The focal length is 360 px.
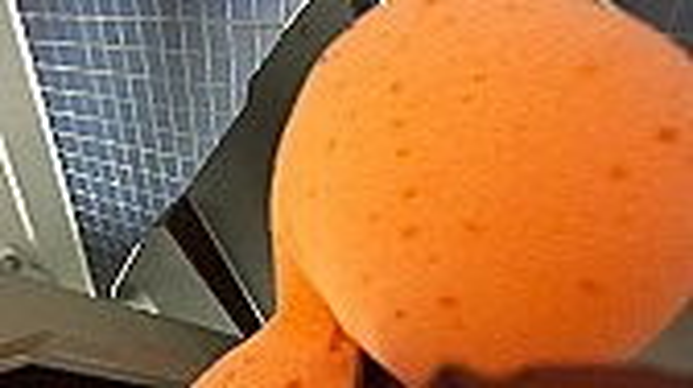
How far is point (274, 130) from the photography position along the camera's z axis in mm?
322

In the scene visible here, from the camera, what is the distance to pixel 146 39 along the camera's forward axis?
0.673 m

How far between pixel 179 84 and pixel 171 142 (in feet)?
0.415

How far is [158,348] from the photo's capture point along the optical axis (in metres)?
0.224

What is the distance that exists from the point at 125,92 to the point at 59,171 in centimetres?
38.9

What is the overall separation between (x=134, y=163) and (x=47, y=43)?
322mm

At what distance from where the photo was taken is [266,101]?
1.024ft

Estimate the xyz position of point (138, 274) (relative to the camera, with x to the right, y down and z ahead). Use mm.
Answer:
(-263, 102, 475)

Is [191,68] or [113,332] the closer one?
[113,332]

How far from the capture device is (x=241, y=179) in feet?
1.272

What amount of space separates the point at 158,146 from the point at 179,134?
75 mm

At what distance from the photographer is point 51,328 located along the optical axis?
200 millimetres

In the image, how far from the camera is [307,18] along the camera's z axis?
0.262 metres

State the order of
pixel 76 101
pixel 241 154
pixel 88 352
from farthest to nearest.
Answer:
pixel 76 101, pixel 241 154, pixel 88 352

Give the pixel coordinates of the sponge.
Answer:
(484, 187)

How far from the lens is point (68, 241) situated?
40.01 inches

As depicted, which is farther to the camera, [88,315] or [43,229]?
[43,229]

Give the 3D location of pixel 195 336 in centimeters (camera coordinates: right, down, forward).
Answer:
(-9.5, 9.4, 24.4)
